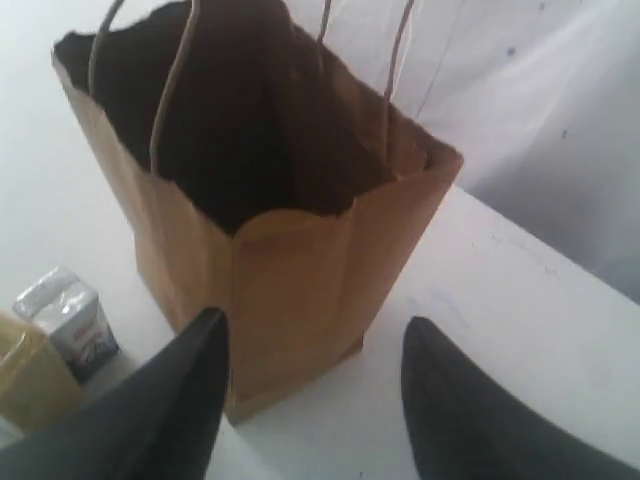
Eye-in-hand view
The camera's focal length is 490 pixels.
Q1. Checking: how far is the carton at pixel (x=70, y=315) from my camera right now, in centimeters? Just the number.
A1. 35.5

Q2. Checking: how far is the bag at pixel (x=301, y=251) from my camera right now, in centimeters? Just the number.
A2. 25.6

Q3. Checking: how far is point (x=204, y=165) from my camera right now, in centimeters? Just the number.
A3. 45.5

Q4. Checking: how far is point (x=598, y=414) from my camera right now, in centimeters? Just the number.
A4. 46.1

Q5. Checking: how far is point (x=344, y=313) from my camera right now, in centimeters? Just the number.
A5. 35.5

